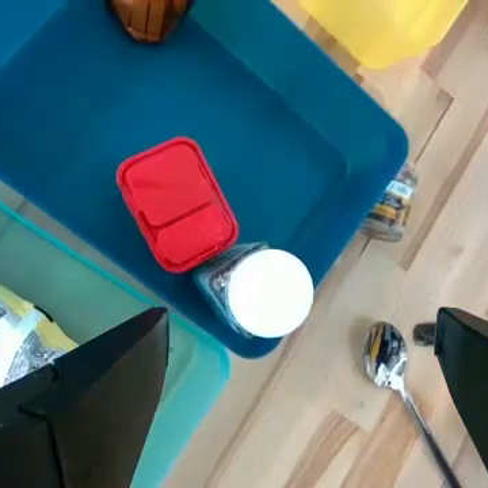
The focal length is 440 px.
how far r the fingers from the red box at x=176, y=204
Answer:
about 14.3 centimeters
how far do the fingers have to go forward to get to the white-capped bottle at x=262, y=290
Answer:
about 10.3 centimeters
To get my fingers lined up with the white-capped bottle at x=262, y=290, which way and how far do I move sideways?
Answer:
left by 1.3 centimeters
